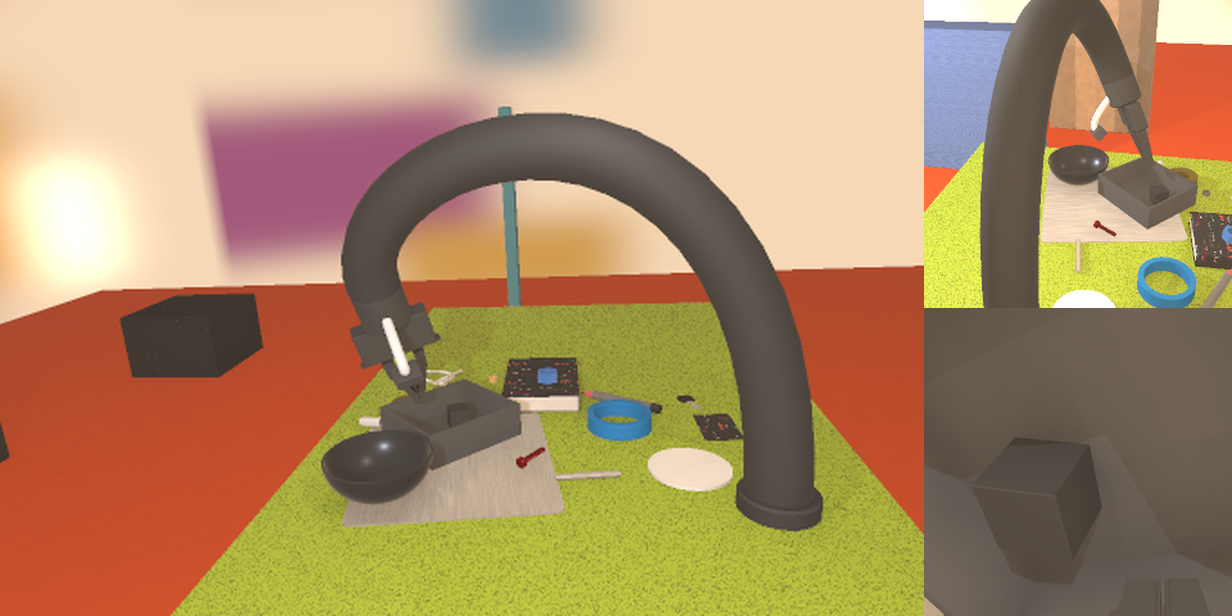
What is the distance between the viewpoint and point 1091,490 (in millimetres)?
174

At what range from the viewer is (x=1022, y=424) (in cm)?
17.7

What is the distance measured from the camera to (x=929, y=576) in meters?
0.19

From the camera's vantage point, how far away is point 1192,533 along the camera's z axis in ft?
0.57

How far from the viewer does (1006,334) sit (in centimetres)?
15.7
